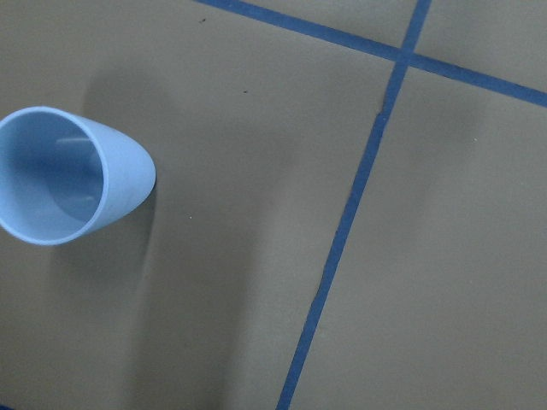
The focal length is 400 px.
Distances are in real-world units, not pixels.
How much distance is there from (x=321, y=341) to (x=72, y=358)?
0.221 m

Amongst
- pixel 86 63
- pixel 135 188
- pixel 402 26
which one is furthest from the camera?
pixel 86 63

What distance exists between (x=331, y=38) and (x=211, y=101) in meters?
0.105

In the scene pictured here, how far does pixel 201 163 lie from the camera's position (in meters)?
0.323

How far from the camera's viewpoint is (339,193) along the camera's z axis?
0.317 metres

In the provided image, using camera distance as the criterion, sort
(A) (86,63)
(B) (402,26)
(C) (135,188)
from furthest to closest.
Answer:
(A) (86,63), (B) (402,26), (C) (135,188)

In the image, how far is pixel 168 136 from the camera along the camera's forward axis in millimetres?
323

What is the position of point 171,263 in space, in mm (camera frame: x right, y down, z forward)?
(-87, 51, 334)

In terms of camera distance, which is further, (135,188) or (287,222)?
(287,222)

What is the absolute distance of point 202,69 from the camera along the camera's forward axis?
12.42 inches

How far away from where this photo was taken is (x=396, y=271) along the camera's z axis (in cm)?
32.0

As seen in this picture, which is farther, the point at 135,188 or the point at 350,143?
the point at 350,143

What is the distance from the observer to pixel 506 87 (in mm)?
299

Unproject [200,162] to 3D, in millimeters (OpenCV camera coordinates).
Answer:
(-61, -34, 323)

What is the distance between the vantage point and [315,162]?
0.316 m

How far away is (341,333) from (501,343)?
0.128 metres

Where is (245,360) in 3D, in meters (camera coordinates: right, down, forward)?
(-0.025, 0.134, 0.337)

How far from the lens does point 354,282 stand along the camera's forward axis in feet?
1.061

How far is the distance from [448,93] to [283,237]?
17.0 centimetres

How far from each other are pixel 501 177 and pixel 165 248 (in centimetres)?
27.5

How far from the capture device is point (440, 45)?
300 mm

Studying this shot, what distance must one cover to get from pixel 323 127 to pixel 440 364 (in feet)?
0.709

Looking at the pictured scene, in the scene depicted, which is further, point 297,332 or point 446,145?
point 297,332
